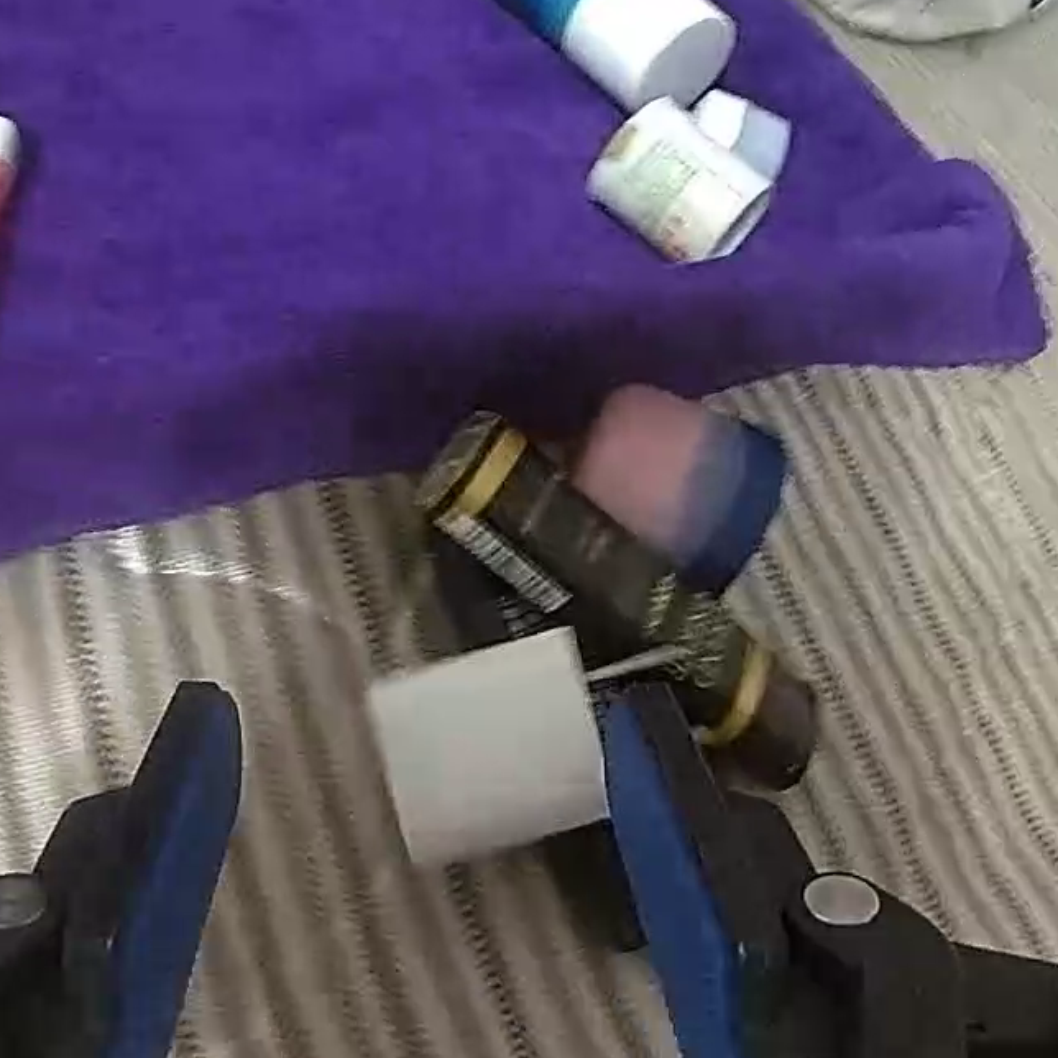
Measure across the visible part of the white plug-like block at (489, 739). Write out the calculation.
True span ≈ 2.8 cm
Edges: (465, 652), (520, 847)
Span in pixels = sqrt((520 - 465)^2 + (847 - 652)^2) = 203 px
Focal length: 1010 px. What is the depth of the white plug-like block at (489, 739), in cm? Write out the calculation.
Depth = focal length * true span / span in pixels = 1010 * 2.8 / 203 = 13.9 cm
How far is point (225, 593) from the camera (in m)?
0.16
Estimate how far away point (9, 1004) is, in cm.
6.5
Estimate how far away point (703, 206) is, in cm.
20.1
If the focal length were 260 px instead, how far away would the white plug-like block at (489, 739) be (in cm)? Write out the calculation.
Depth = focal length * true span / span in pixels = 260 * 2.8 / 203 = 3.6 cm
